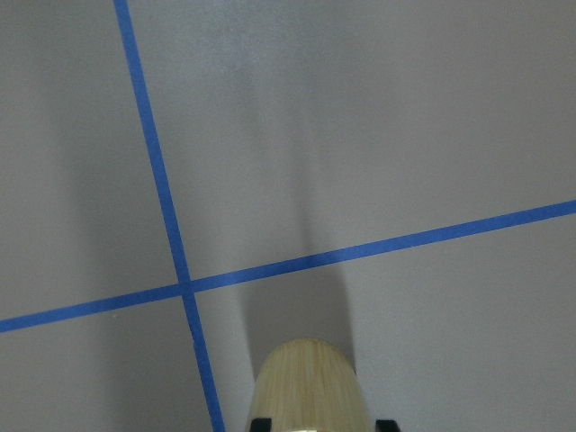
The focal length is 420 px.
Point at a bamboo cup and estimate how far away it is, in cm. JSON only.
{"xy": [307, 391], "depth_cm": 24.9}
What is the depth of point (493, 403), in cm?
33.6
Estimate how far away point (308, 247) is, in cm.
32.9
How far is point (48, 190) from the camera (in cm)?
33.2
